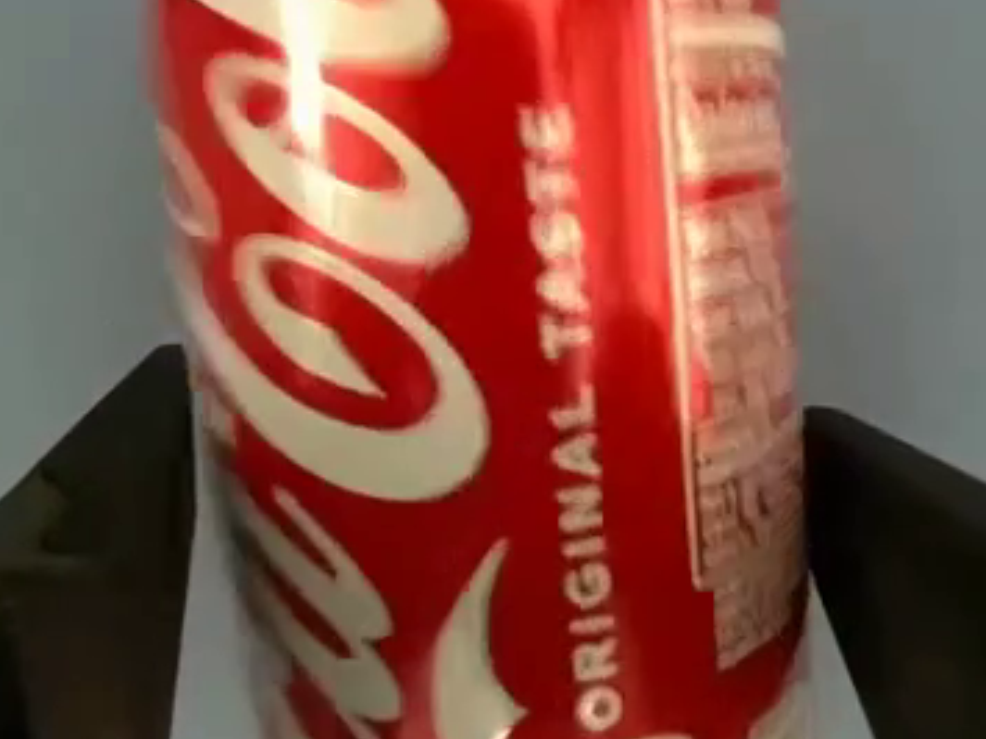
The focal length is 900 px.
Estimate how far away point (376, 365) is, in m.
0.066
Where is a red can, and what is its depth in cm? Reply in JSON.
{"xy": [473, 40], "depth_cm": 6.4}
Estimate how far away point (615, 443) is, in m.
0.069
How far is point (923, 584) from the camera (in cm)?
7.3
